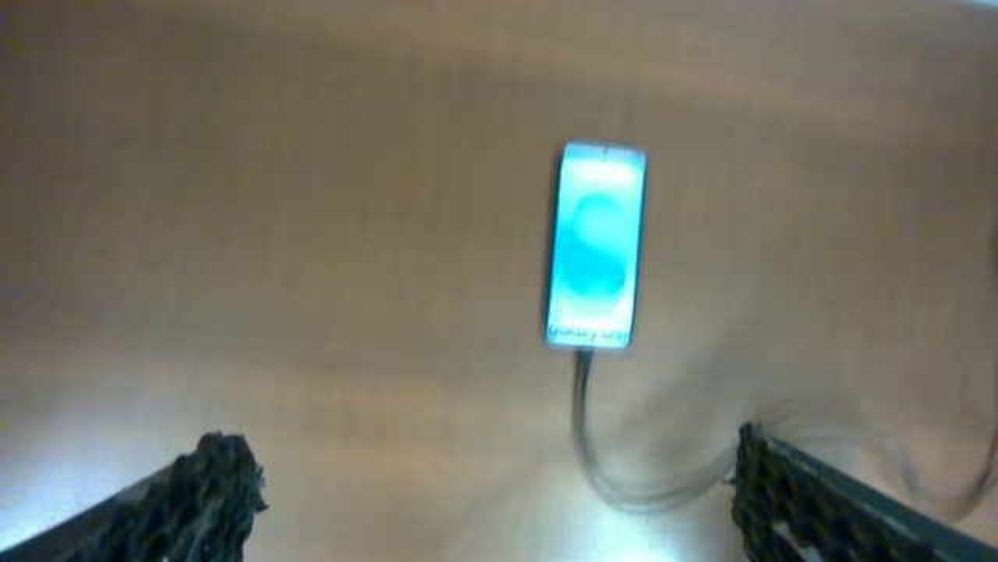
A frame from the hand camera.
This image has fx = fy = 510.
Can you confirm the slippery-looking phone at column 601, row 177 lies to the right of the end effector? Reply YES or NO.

YES

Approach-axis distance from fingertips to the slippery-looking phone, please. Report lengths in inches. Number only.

13.9

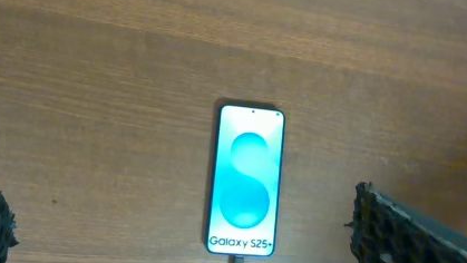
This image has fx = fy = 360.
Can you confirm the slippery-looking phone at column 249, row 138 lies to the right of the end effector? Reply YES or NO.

YES

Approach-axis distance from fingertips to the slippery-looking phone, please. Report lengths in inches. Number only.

10.3

